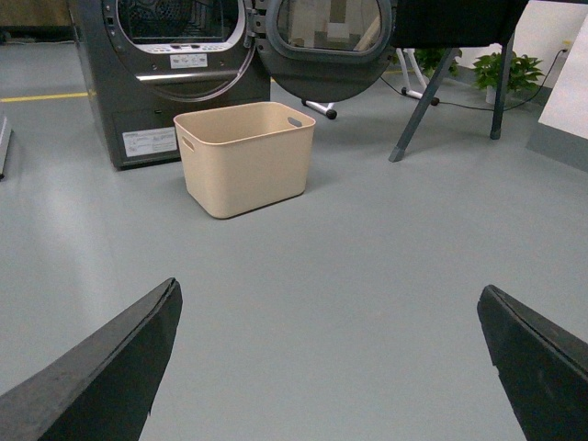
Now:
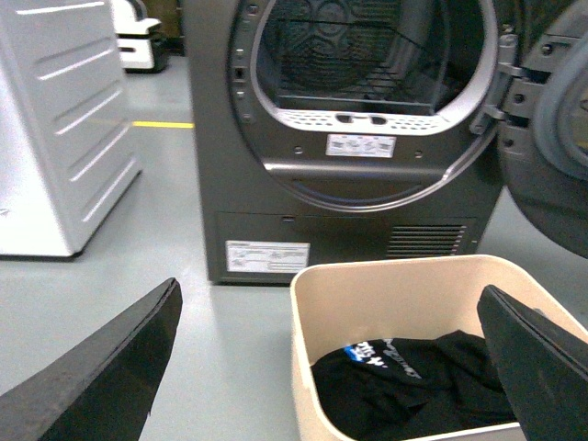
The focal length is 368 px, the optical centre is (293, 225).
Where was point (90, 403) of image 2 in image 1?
on the gripper
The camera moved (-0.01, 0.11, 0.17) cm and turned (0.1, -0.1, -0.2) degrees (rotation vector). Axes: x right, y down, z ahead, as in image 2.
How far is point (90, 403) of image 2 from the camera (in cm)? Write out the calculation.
Match in image 1: it moves with the camera, so can't triangulate
Depth ≈ 6.3 cm
